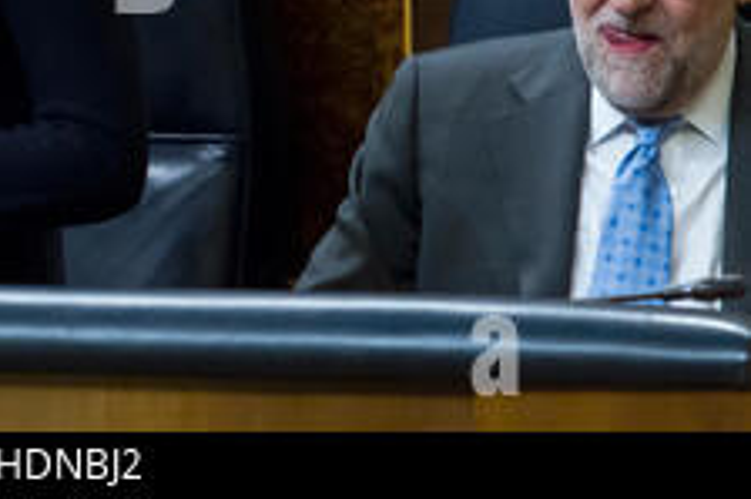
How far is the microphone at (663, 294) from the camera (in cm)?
1258.4
